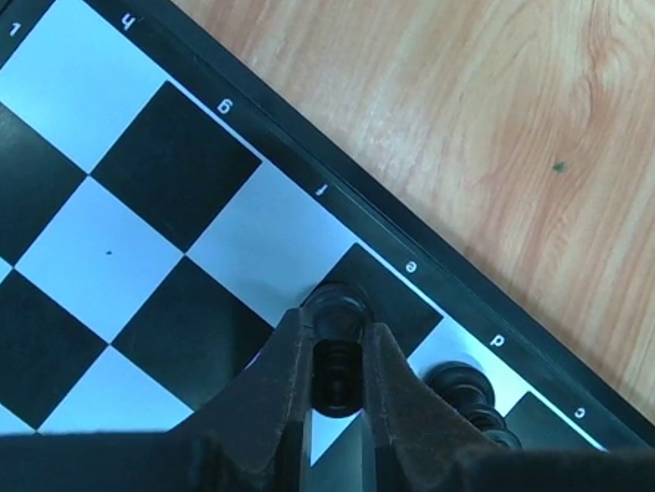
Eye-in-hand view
what depth is point [330, 102] at
a: 7.0 inches
b: 4.0 inches
c: 12.5 inches
a
Looking at this photo, what's the depth of point [193, 81]?
a: 10.0 inches
b: 25.1 inches
c: 6.3 inches
d: 15.9 inches
c
Point [614, 405]: more than 3 inches from the lens or not?
a: Yes
b: No
a
Let me know the depth of point [74, 257].
a: 6.5 inches
b: 13.4 inches
c: 27.4 inches
a
Estimate how far point [614, 405] lies from point [64, 145] in the physical scene.
a: 3.4 inches
b: 6.4 inches
b
What distance is point [586, 18] from the camera at?
a: 7.0 inches
b: 4.0 inches
a
How much distance separates the camera from point [64, 145]?
a: 4.5 inches
b: 6.4 inches
b
What distance is point [218, 40] from the camera at?
a: 13.4 inches
b: 6.9 inches
b
